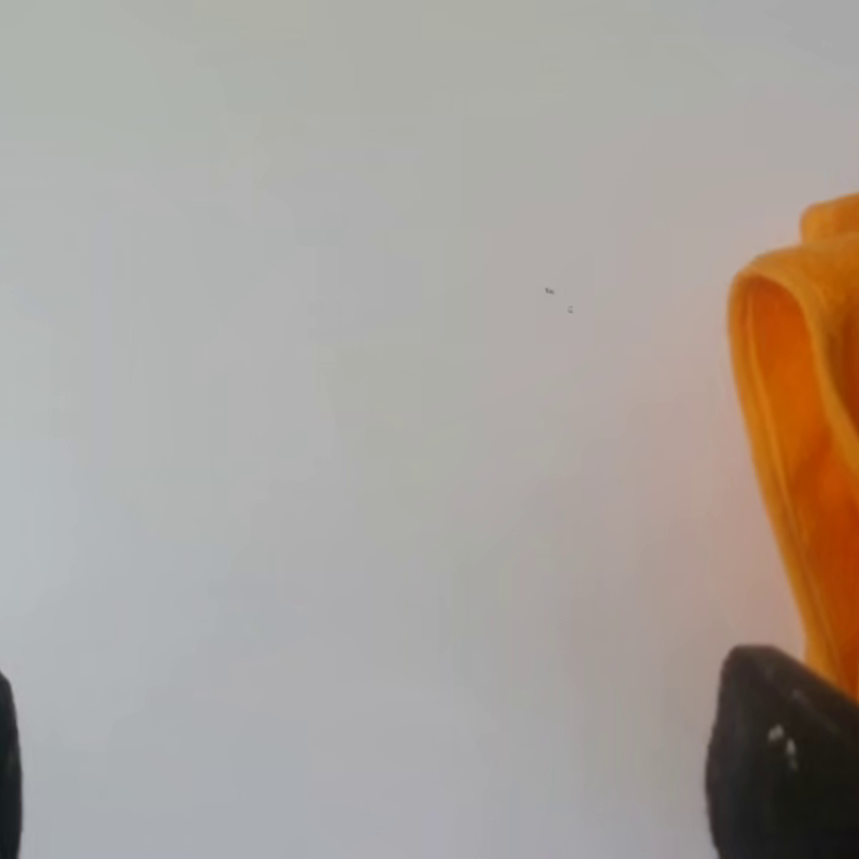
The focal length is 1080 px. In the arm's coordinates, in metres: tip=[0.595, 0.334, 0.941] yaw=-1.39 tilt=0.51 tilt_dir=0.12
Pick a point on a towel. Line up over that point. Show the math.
Towel: pixel (806, 299)
Where the gripper would land: (303, 604)
Error right in the picture: about 0.121 m
Error up in the picture: about 0.078 m
Picture right, in the arm's axes = (cos(yaw), sin(yaw)) = (cos(-1.39), sin(-1.39)) = (0.180, -0.984)
Picture up, in the arm's axes = (-sin(yaw), cos(yaw)) = (0.984, 0.180)
Move = error right * picture right + error up * picture up = 0.121 * (0.180, -0.984) + 0.078 * (0.984, 0.180) = (0.099, -0.105) m
New position = tip + move = (0.595, 0.334) + (0.099, -0.105) = (0.694, 0.229) m
Distance to move = sqrt(0.099^2 + (-0.105)^2) = 0.144 m
Lined up before moving (within 0.02 m)? 0.144 >= 0.02, so no
